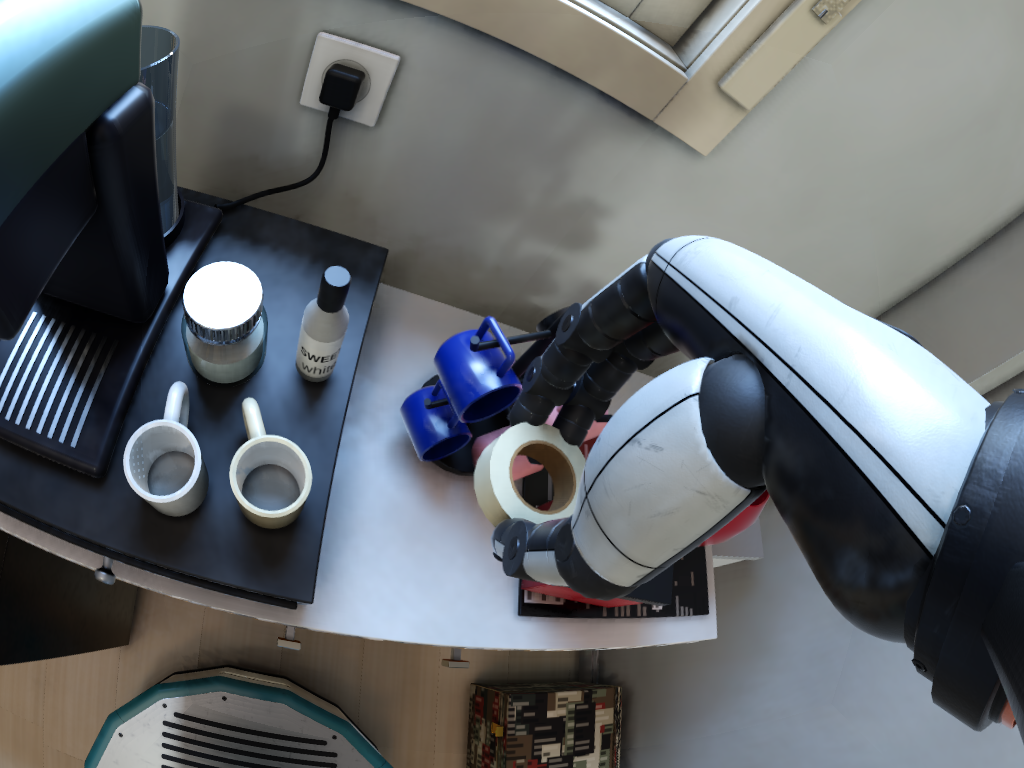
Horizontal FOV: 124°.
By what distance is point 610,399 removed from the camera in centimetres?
25.3

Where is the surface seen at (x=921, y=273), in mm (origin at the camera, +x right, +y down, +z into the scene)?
(631, -170, 522)

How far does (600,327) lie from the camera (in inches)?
7.78

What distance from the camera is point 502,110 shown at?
1.341ft

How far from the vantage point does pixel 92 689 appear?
58.0 cm

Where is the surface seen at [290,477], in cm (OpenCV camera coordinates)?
(-15.6, 6.6, 30.3)

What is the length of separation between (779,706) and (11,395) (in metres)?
1.11

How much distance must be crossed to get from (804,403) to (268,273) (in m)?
0.41

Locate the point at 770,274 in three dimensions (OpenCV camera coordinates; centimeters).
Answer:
(6.5, -2.8, 10.5)

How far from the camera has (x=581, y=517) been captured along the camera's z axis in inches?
5.02

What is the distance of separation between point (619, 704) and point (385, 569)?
35.06 inches

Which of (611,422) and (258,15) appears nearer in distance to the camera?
(611,422)

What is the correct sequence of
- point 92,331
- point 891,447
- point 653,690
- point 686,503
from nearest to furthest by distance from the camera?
point 891,447 < point 686,503 < point 92,331 < point 653,690

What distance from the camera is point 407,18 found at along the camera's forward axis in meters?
0.32

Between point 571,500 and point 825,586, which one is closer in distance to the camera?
point 825,586

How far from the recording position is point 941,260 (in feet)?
1.61

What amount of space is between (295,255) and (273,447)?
20.1 cm

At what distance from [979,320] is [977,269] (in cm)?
8.3

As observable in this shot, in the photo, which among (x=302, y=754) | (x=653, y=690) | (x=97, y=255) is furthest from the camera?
(x=653, y=690)

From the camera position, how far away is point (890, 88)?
31.0 cm

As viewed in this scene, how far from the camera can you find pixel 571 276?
2.006ft

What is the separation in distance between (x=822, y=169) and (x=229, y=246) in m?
0.62

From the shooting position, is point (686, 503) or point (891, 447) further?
point (686, 503)
